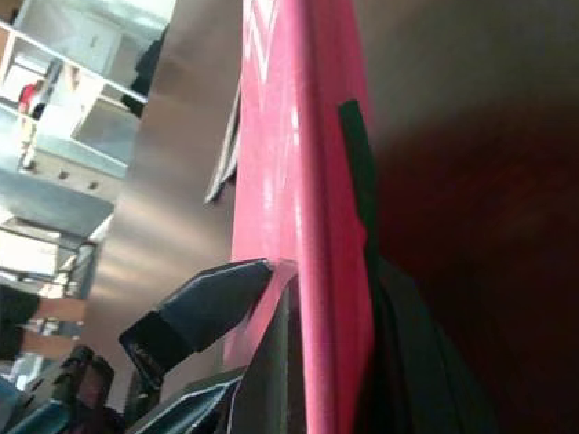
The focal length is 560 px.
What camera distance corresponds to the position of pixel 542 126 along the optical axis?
160mm

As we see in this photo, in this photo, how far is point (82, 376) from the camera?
204 millimetres

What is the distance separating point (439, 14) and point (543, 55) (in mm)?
65

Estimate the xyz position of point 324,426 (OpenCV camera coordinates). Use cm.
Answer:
(0.4, 2.3, 6.2)

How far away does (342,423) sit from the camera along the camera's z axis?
2.50 inches

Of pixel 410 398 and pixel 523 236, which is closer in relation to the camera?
pixel 410 398

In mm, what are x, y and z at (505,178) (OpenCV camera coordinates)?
(64, -12, 165)

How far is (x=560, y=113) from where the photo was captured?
15.6 cm

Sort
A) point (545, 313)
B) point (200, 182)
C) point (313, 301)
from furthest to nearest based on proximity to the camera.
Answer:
point (200, 182), point (545, 313), point (313, 301)

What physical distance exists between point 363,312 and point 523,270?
3.59 inches

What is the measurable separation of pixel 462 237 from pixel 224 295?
0.09 meters

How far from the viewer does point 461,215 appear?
0.17 metres

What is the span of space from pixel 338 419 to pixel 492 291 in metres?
0.11

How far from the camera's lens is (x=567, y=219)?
14.3cm

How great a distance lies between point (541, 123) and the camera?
16.0 centimetres

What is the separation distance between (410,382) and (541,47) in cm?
13.7

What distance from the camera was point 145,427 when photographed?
6.01 inches

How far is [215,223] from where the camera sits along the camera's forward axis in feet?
1.21

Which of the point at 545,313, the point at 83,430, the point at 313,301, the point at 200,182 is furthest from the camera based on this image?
the point at 200,182

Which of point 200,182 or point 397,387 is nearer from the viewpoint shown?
point 397,387

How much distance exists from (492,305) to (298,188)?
109mm

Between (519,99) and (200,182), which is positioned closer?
(519,99)

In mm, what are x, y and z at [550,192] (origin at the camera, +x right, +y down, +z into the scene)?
(70, -7, 150)
